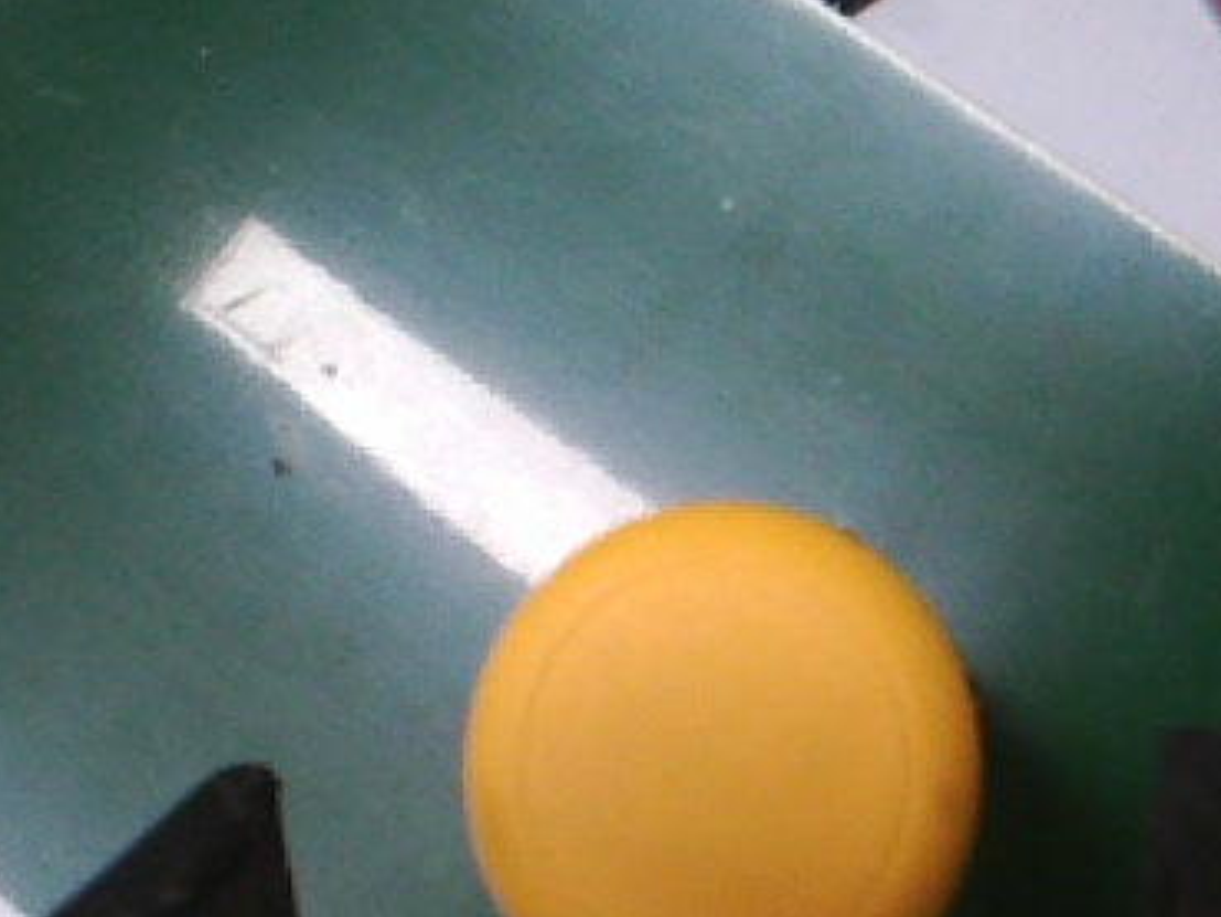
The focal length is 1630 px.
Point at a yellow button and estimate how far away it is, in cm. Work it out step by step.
Location: (726, 736)
Edges: (468, 774), (977, 774)
Span in pixels = 977 - 468 = 509 px
Actual span ~ 4.0 cm
Depth = focal length * actual span / span in pixels = 1630 * 4.0 / 509 = 12.8 cm
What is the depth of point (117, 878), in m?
0.096
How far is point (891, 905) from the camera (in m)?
0.122
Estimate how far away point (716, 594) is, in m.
0.128
